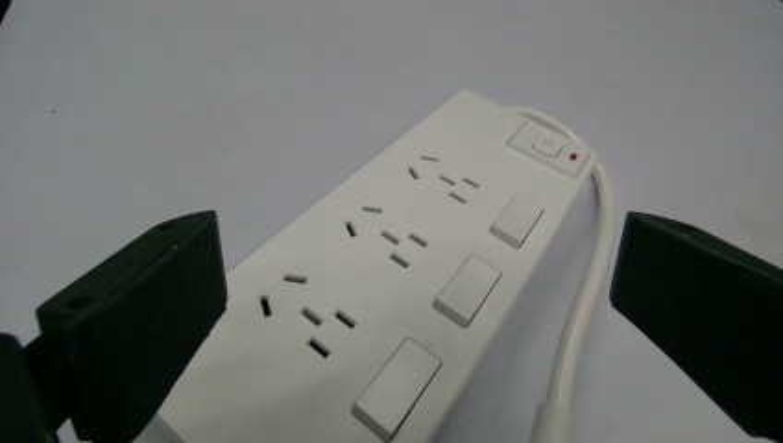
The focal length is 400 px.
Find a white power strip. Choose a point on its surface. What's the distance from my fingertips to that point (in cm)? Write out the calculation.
Where the fingertips would meet: at (427, 228), depth ≈ 11.2 cm
White power strip: at (373, 296), depth ≈ 14.2 cm
Forward = object depth - fingertip depth = 14.2 - 11.2 = 3.0 cm
Right of the fingertips ≈ -1.6 cm
Down from the fingertips ≈ 2.4 cm
Total distance = √(forward² + right² + down²) = √(3.0² + (-1.6)² + 2.4²) = 4.2 cm
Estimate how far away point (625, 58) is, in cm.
34.1
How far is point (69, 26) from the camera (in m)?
0.28
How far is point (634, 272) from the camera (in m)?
0.09
